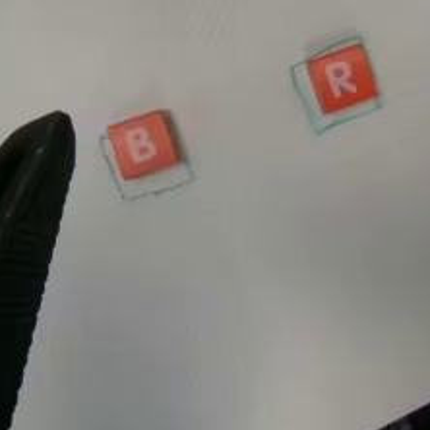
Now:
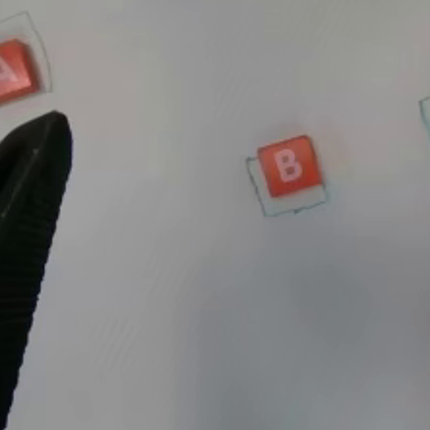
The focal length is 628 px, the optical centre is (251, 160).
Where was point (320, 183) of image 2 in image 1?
[182, 161]
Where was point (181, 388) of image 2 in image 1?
[39, 385]
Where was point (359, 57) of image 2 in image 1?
[222, 19]
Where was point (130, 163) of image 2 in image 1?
out of view
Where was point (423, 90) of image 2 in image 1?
[295, 54]
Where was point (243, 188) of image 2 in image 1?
[97, 170]
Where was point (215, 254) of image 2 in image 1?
[70, 242]
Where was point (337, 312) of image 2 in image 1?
[206, 300]
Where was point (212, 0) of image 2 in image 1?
out of view
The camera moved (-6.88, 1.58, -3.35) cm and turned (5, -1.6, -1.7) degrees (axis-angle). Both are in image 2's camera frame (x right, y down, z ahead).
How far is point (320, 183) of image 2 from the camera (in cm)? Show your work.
In image 1: (182, 161)
Lens distortion: small
Corrected for the turn = (182, 161) rotated by (-5, 1.6, 1.7) degrees = (199, 214)
Disparity in x = 199 - 320 = -121 px
Pixels from centre = 199 - 251 = -52 px
Depth = (focal length × move right - pixels from centre × move ahead) / disparity = (628 × (-6.88) - (-52) × (-3.35)) / (-121) = (-4320.64 - 174.2) / (-121) = -4494.84 / (-121) = 37.1 cm
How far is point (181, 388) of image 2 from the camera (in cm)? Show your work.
In image 1: (39, 385)
Lens distortion: small
Corrected for the turn = (39, 385) rotated by (-5, 1.6, 1.7) degrees = (44, 440)
Disparity in x = 44 - 181 = -137 px
Pixels from centre = 44 - 251 = -207 px
Depth = (focal length × move right - pixels from centre × move ahead) / disparity = (628 × (-6.88) - (-207) × (-3.35)) / (-137) = (-4320.64 - 693.45) / (-137) = -5014.09 / (-137) = 36.6 cm
